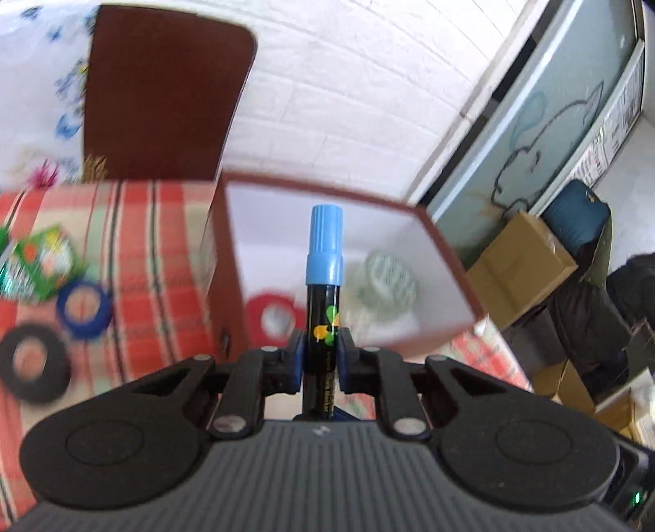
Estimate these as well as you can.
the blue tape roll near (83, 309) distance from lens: 0.216 metres.
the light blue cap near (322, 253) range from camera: 0.126 metres.
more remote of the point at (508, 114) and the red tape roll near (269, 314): The point at (508, 114).
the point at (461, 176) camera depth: 0.721 metres.
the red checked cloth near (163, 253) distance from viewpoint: 0.309 metres.
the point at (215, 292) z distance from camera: 0.263 metres.
